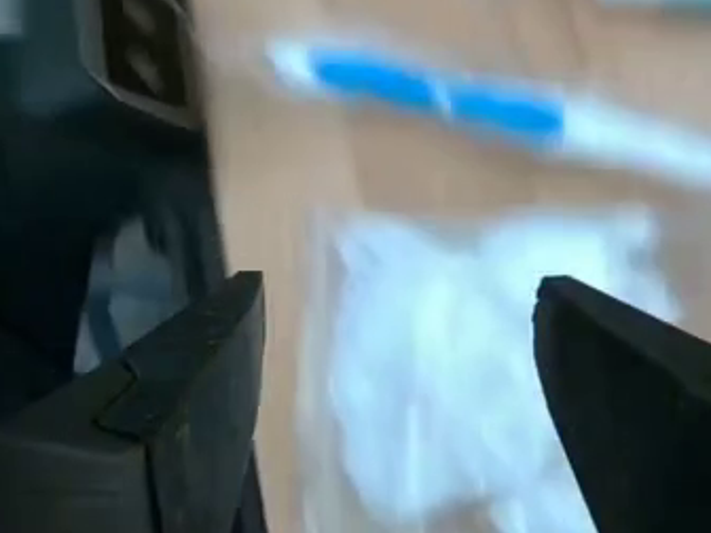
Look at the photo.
is the gripper right of the blue toothbrush at pixel x=578, y=125
Write 1 for yes and 0 for no. -> 0
Tool frame: the blue toothbrush at pixel x=578, y=125's up/down offset from the tool axis? [cm] Answer in a sentence. -> To bring the jaws onto the blue toothbrush at pixel x=578, y=125 vertically in the wrist view, the gripper should travel 1.1 cm up.
How much farther forward along the tool axis is the blue toothbrush at pixel x=578, y=125 than the fingertips? [cm] Answer in a sentence. -> In the gripper's forward direction, the gap from the tips to the blue toothbrush at pixel x=578, y=125 measures 6.1 cm.
